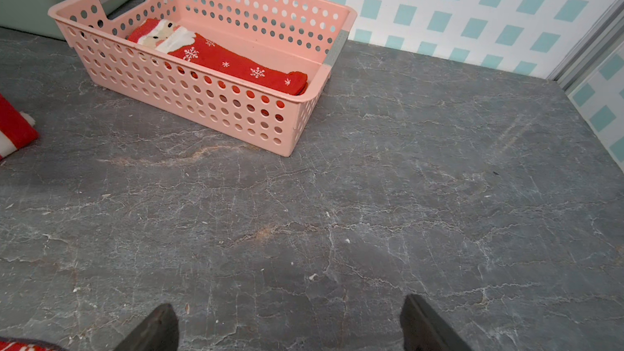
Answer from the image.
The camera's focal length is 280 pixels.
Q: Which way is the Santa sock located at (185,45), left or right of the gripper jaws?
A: left
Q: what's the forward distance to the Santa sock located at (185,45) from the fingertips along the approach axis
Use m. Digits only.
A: 0.344
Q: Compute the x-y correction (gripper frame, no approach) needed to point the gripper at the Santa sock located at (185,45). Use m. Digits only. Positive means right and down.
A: (-0.139, -0.058)
